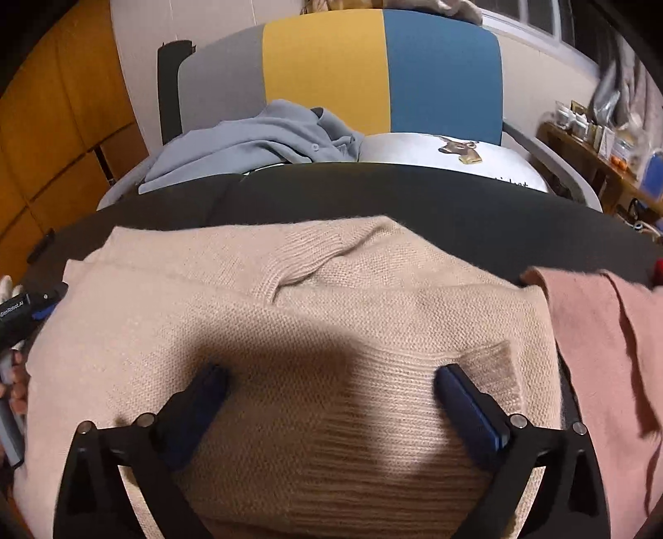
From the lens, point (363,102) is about 60.4 cm away.
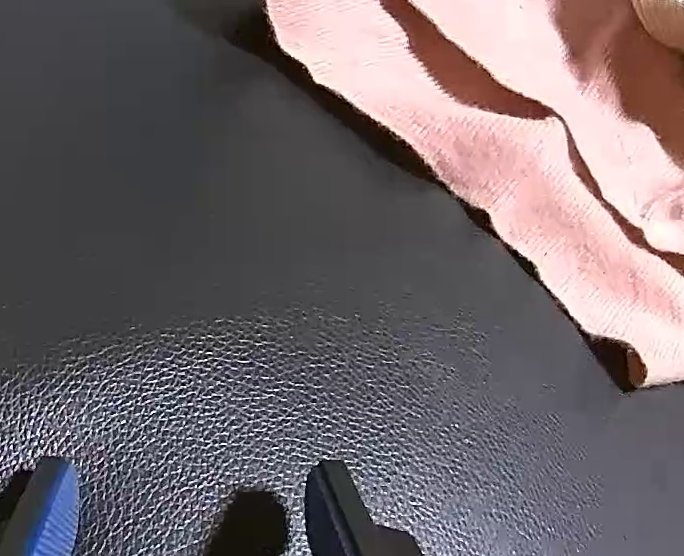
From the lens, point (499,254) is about 22.6 cm away.
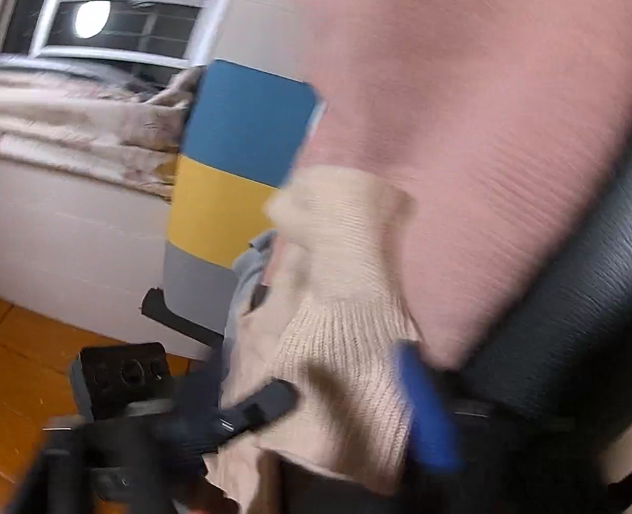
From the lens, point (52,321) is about 151.0 cm away.
